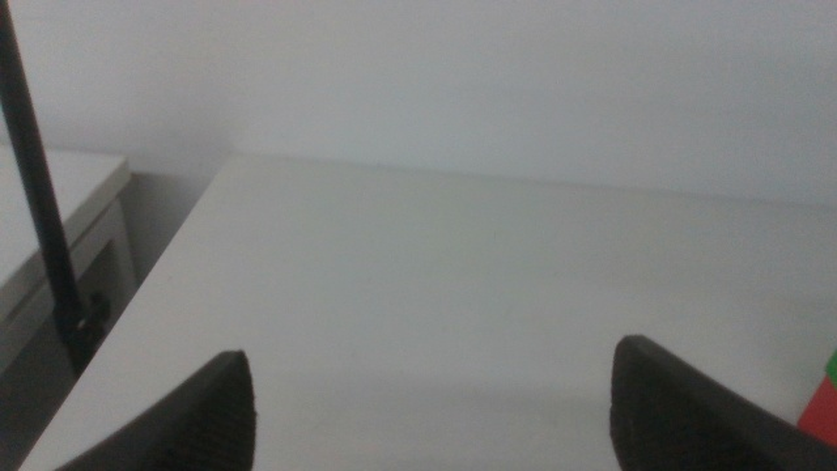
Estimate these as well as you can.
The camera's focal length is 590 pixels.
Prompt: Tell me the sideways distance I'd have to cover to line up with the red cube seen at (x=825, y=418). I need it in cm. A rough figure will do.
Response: right 23 centimeters

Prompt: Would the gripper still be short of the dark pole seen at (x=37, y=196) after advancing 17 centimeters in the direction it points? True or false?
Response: true

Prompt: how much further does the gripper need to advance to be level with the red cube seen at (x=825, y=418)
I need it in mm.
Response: approx. 184 millimeters

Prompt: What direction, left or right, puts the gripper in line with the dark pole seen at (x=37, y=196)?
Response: left

